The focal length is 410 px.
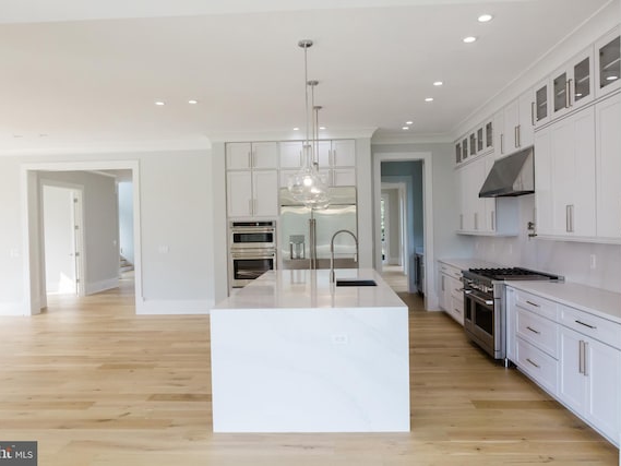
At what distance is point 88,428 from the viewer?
113 inches

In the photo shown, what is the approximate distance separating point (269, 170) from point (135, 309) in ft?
10.5

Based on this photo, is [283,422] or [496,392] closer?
[283,422]

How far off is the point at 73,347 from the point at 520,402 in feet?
15.4

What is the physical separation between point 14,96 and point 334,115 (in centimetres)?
348

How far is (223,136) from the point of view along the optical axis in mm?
6095

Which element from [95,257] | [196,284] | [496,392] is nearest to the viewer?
[496,392]

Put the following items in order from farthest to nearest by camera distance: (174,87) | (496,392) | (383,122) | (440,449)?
(383,122)
(174,87)
(496,392)
(440,449)

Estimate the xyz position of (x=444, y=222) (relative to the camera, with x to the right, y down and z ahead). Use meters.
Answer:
(2.10, -0.17, 6.49)

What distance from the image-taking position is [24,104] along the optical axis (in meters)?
4.57

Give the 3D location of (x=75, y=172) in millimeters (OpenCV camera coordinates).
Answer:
(-4747, -1215, 8389)

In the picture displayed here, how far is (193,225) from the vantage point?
261 inches

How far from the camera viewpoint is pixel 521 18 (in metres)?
2.83

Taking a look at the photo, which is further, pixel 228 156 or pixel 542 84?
pixel 228 156

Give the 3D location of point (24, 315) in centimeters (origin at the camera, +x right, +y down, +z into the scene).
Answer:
(-459, 133, 665)

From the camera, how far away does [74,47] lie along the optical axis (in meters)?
3.18

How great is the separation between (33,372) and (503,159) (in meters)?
5.26

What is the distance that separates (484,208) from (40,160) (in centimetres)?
679

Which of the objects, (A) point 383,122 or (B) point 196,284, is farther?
(B) point 196,284

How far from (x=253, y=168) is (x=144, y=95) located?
2039mm

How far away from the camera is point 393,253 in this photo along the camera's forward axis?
13.7 m

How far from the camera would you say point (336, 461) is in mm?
2373

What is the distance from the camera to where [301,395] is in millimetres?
2662
